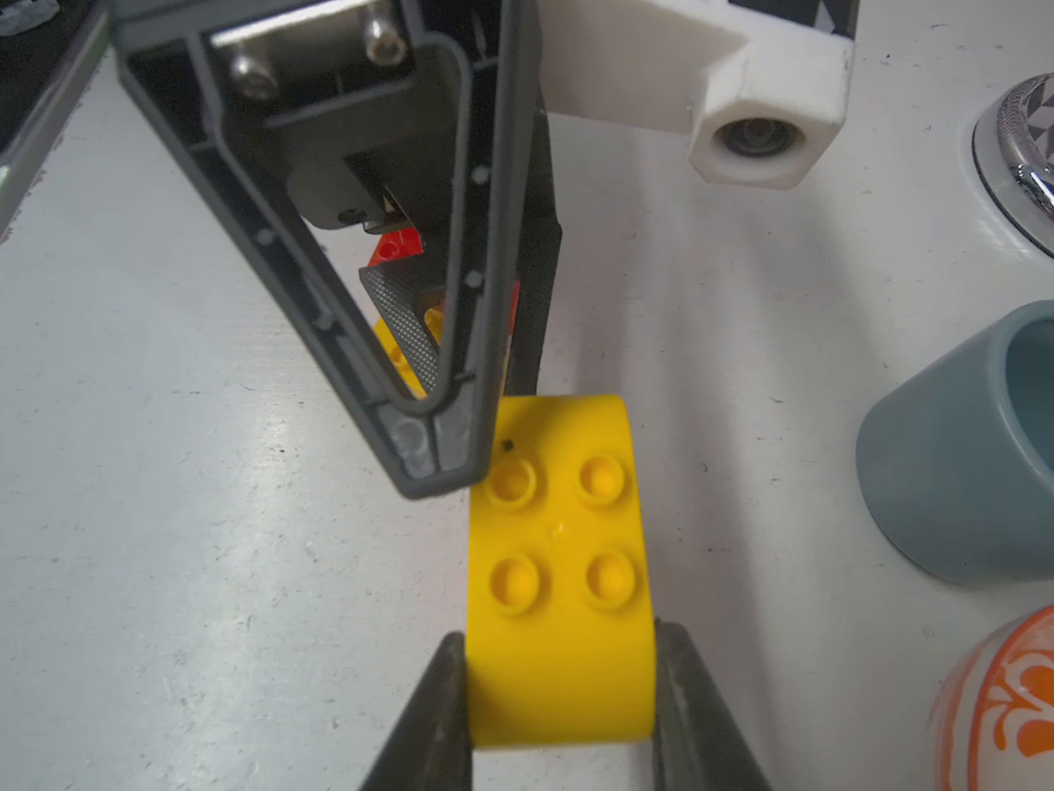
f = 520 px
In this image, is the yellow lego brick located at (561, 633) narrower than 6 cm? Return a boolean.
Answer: true
